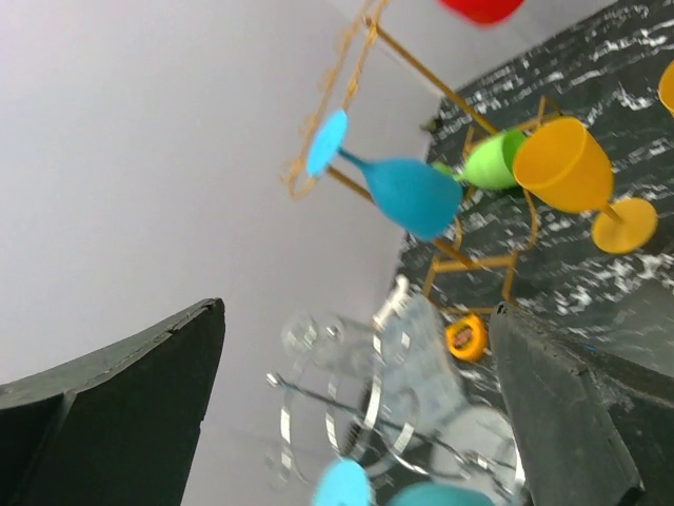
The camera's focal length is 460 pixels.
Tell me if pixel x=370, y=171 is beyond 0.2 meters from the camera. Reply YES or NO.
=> YES
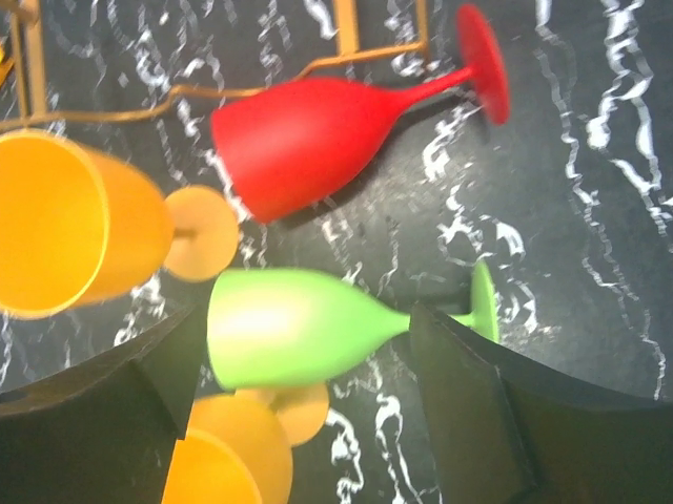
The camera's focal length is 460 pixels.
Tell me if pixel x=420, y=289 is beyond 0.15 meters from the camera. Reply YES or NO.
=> YES
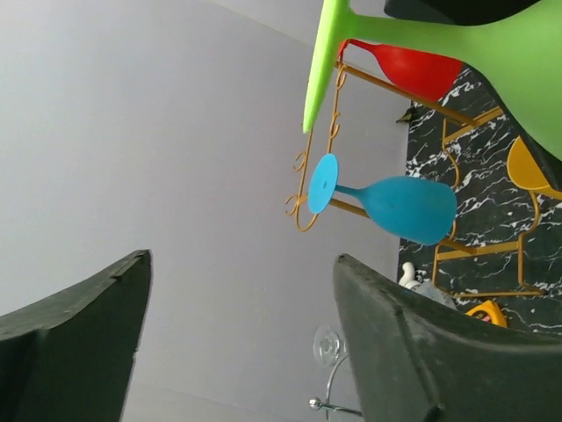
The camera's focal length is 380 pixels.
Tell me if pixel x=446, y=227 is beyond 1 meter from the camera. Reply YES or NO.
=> NO
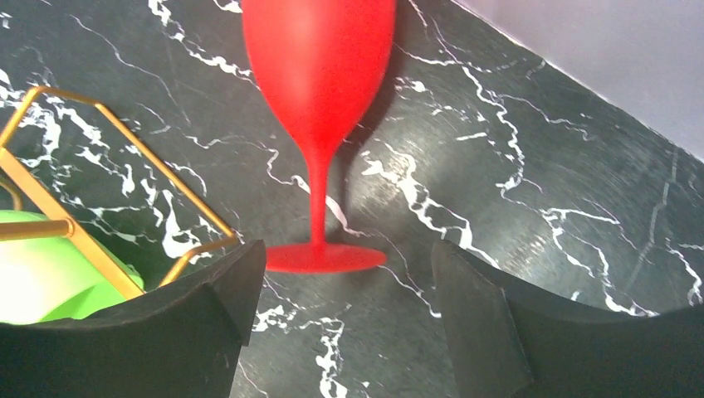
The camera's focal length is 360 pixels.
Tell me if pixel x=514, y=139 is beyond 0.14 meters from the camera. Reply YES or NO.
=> YES
